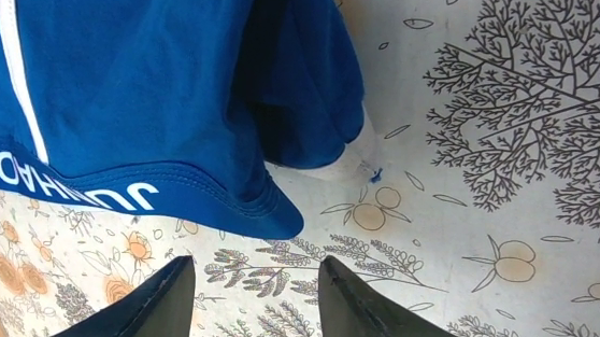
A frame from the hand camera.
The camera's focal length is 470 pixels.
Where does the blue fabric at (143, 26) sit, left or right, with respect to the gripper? left
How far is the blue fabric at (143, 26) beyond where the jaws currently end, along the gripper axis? approximately 3.9 centimeters
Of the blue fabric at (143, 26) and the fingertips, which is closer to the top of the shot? the blue fabric at (143, 26)
